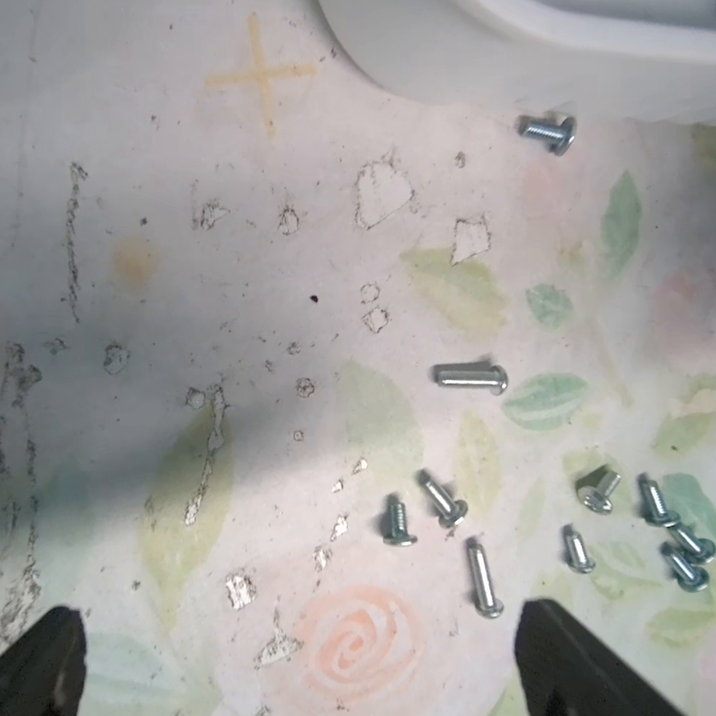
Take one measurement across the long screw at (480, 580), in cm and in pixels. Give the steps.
Actual span ≈ 3.0 cm
Edges: (467, 539), (493, 617)
Span in pixels = √((493 − 467)² + (617 − 539)²) = 82 px
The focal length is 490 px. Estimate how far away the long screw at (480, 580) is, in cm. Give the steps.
Depth = focal length × actual span ÷ span in pixels = 490 × 3.0 ÷ 82 = 17.9 cm
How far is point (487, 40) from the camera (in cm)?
9.9
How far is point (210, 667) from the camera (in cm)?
15.6
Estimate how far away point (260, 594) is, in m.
0.16
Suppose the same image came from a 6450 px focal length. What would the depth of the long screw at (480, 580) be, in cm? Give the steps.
Depth = focal length × actual span ÷ span in pixels = 6450 × 3.0 ÷ 82 = 236.0 cm
